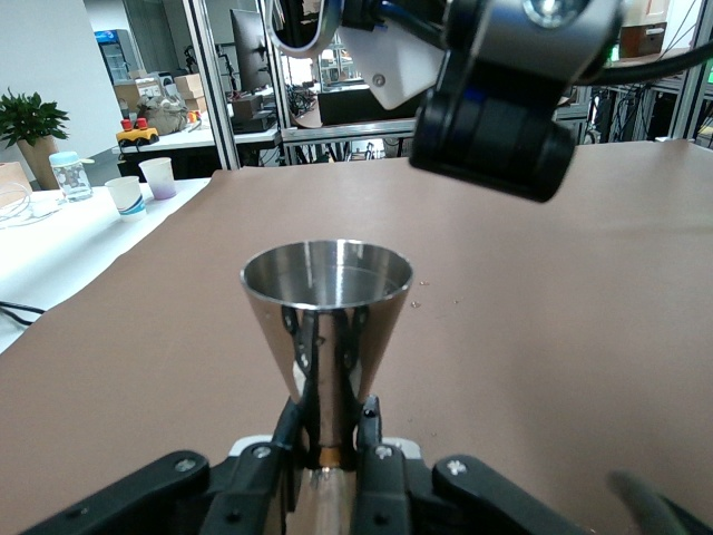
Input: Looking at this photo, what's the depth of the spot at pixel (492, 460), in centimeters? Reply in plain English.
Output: That's 32.6 cm.
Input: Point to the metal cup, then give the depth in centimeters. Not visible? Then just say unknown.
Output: (326, 292), 14.1 cm
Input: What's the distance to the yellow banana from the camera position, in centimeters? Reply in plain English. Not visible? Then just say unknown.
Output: unknown
